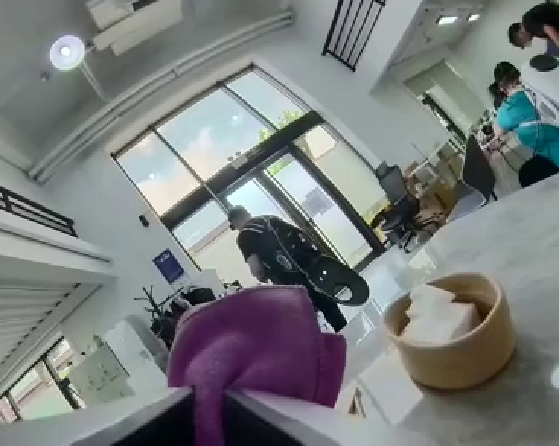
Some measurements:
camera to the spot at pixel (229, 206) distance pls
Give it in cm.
383.8
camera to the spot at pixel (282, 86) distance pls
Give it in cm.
488.8
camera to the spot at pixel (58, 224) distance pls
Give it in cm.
251.3
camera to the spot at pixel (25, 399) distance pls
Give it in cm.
172.4
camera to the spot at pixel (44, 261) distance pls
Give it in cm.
144.1
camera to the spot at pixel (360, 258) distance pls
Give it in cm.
400.3
